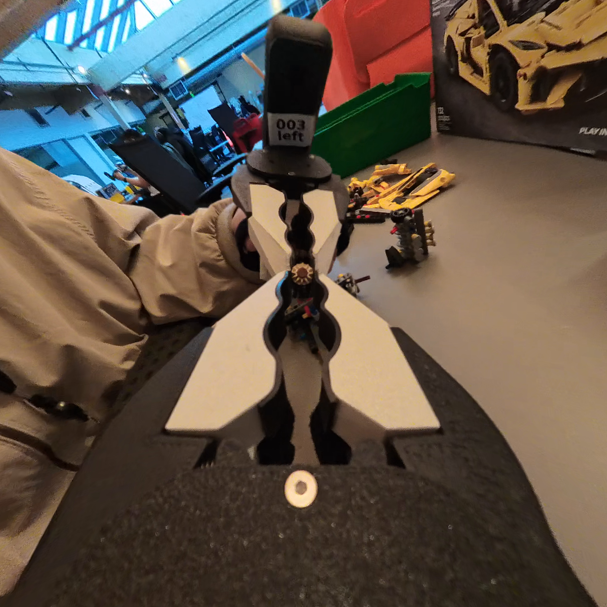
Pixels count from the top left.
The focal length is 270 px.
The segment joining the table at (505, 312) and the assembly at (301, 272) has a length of 0.172 metres.
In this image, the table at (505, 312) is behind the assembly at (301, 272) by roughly 0.061 metres.
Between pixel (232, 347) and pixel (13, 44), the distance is 6.247 metres.
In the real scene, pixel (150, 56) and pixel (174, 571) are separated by 7.180 metres, point to point.
